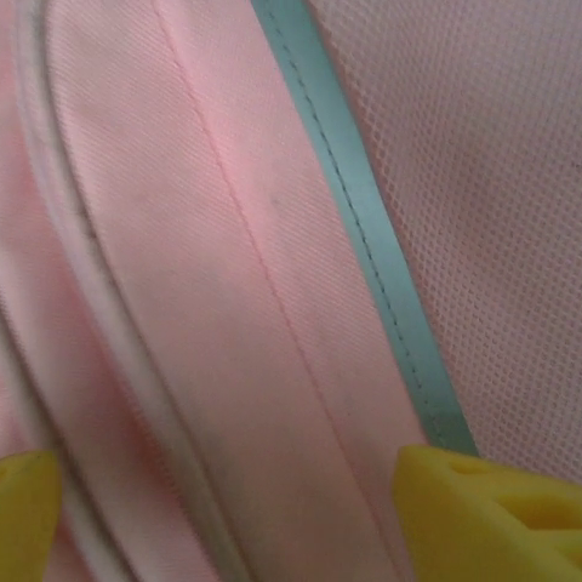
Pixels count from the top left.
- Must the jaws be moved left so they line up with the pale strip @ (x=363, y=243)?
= No.
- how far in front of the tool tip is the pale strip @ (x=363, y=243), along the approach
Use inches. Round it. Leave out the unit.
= 1
